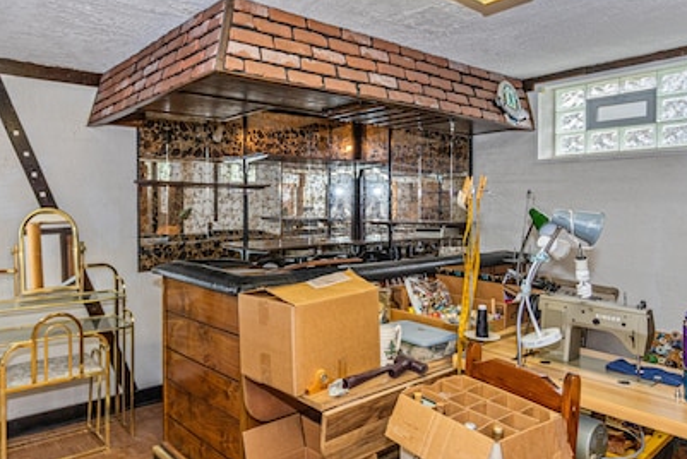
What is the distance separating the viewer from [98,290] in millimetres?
3664

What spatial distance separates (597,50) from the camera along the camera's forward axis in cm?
336

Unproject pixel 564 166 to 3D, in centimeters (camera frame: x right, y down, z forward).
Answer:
(164, -47, 389)

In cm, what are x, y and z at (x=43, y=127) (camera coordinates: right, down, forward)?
(-204, -69, 339)

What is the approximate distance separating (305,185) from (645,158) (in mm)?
2481

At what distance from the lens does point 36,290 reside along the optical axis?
3294 millimetres

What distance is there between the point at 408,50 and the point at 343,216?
5.57 feet

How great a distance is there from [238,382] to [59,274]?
1.88 metres

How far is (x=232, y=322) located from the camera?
91.6 inches

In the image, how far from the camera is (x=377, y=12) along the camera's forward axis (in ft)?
8.58

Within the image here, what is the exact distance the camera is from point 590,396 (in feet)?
6.17

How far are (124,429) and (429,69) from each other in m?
3.23

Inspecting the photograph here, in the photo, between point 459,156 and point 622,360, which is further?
point 459,156

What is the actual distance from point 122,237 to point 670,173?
3.77 meters

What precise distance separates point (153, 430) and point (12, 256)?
4.98ft

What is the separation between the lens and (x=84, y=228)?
141 inches

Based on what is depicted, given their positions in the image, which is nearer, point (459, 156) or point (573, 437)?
point (573, 437)

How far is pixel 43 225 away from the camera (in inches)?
132

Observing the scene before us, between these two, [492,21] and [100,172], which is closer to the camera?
[492,21]

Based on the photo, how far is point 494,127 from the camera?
4006 millimetres

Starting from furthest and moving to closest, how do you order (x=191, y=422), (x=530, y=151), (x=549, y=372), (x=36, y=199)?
(x=530, y=151)
(x=36, y=199)
(x=191, y=422)
(x=549, y=372)

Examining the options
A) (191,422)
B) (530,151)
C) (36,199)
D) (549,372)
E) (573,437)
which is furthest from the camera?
(530,151)

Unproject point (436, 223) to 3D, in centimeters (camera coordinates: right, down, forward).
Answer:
(81, -6, 454)
